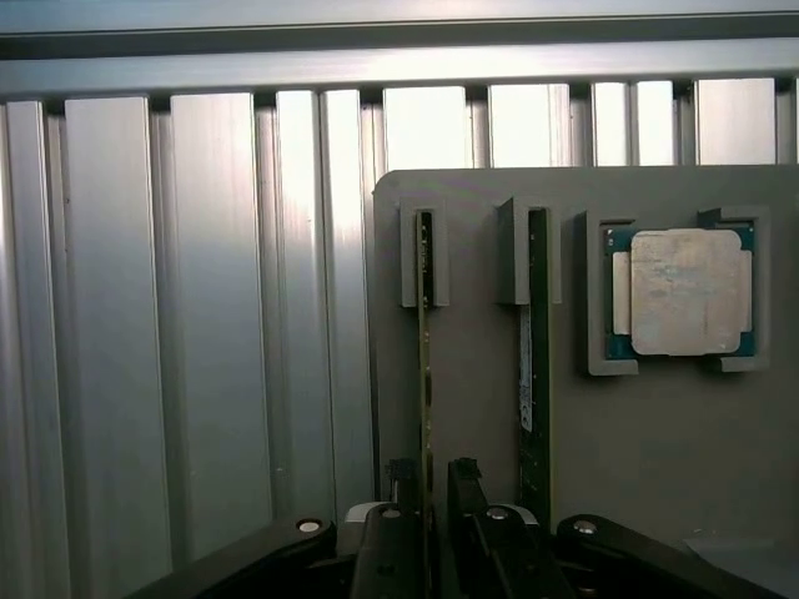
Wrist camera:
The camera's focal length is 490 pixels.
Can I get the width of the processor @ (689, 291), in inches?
My estimate is 1.9 inches.
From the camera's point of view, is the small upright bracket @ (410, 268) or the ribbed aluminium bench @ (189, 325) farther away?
The ribbed aluminium bench.
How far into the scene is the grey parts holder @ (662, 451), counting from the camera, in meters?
Depth: 0.182 meters.
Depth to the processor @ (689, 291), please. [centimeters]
The depth is 16.7 centimeters.
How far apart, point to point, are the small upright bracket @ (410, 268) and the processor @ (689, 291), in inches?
Just about 3.8 inches.
